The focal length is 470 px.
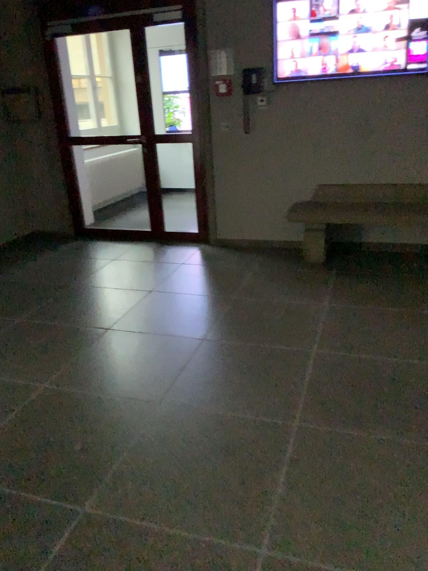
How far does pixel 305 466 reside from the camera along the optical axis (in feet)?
6.26

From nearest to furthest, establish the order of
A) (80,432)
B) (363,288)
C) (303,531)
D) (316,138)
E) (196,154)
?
(303,531) → (80,432) → (363,288) → (316,138) → (196,154)

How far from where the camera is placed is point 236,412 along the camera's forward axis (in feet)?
7.46

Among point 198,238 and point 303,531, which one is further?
point 198,238

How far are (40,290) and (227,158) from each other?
2108 mm

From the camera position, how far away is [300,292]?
3580 millimetres

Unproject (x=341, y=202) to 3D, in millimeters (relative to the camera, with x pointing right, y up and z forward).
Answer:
(1119, 666, 4133)

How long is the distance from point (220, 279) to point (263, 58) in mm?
1954

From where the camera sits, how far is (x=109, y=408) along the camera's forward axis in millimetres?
2369

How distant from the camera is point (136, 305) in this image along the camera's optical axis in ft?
11.6

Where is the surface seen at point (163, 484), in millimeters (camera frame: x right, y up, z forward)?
(-199, -811, 1873)

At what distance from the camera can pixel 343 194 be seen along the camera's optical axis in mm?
4230

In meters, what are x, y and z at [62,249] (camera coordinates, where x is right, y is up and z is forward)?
(-1.59, 0.31, 4.98)

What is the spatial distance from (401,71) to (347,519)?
342cm

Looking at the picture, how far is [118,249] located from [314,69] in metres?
2.51

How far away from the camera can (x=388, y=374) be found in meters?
2.46

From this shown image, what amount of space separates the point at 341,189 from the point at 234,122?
1167mm

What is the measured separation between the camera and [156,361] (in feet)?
9.09

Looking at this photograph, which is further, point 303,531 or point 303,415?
point 303,415

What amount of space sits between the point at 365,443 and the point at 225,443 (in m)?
0.60

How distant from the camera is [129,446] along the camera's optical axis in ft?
6.88

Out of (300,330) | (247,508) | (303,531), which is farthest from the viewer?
(300,330)

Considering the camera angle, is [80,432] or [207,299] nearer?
[80,432]
